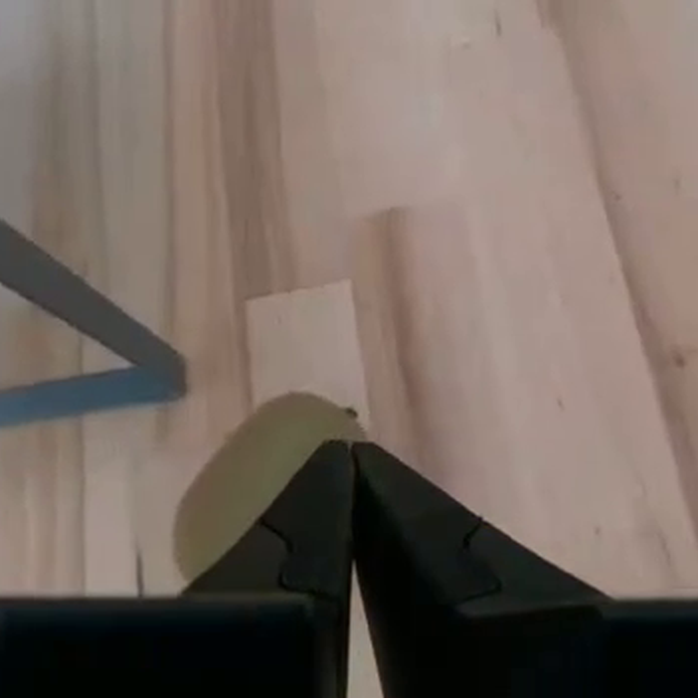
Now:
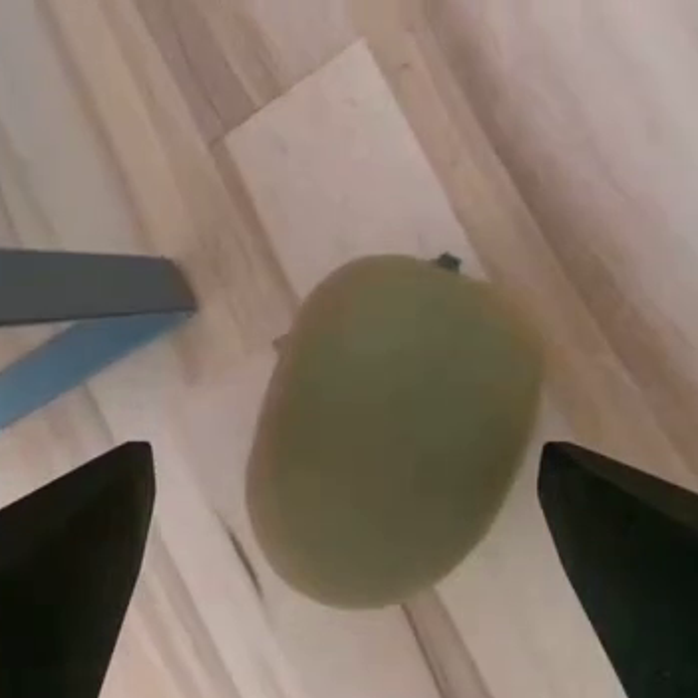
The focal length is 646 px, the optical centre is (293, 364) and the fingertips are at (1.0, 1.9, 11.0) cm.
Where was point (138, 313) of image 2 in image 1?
[147, 377]
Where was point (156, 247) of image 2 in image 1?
[174, 345]
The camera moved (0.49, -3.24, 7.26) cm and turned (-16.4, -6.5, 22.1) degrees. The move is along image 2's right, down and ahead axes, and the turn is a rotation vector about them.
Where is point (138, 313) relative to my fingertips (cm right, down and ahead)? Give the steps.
Match in image 1: (147, 377)
Lens distortion: small
With the camera's turn undone = (147, 377) rotated by (16.4, 6.5, -22.1) degrees = (199, 235)
Shift in y = 235 - 313 = -78 px
Pixels from centre = 235 - 364 = -129 px
Depth = (focal length * move down - pixels from centre * move ahead) / shift = (646 * (-3.24) - (-129) * 7.26) / (-78) = (-2093.04 - (-936.54)) / (-78) = -1156.5 / (-78) = 14.8 cm
Right of the camera = (x - centre x) * depth / focal length = (138 - 293) * 14.8 / 646 = -3.6 cm
Down from the camera = (y - centre y) * depth / focal length = (313 - 364) * 14.8 / 646 = -1.2 cm
From the fingertips = (right, down, depth) - fingertips = (-3.6, -1.2, 14.8) - (1.0, 1.9, 11.0) = (-4.6, -3.1, 3.8) cm
Would closing now pinch that exact spot? no
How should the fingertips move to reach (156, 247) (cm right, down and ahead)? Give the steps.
Match in image 1: (174, 345)
Lens distortion: small
With the camera's turn undone = (174, 345) rotated by (16.4, 6.5, -22.1) degrees = (209, 194)
Shift in x = 209 - 156 = 53 px
Pixels from centre = 209 - 293 = -84 px
Depth = (focal length * move right - pixels from centre * move ahead) / shift = (646 * 0.49 - (-84) * 7.26) / 53 = (316.54 - (-609.84)) / 53 = 926.38 / 53 = 17.5 cm
Right of the camera = (x - centre x) * depth / focal length = (156 - 293) * 17.5 / 646 = -3.7 cm
Down from the camera = (y - centre y) * depth / focal length = (247 - 364) * 17.5 / 646 = -3.2 cm
From the fingertips = (right, down, depth) - fingertips = (-3.7, -3.2, 17.5) - (1.0, 1.9, 11.0) = (-4.7, -5.1, 6.5) cm
Would closing now pinch that exact spot? no
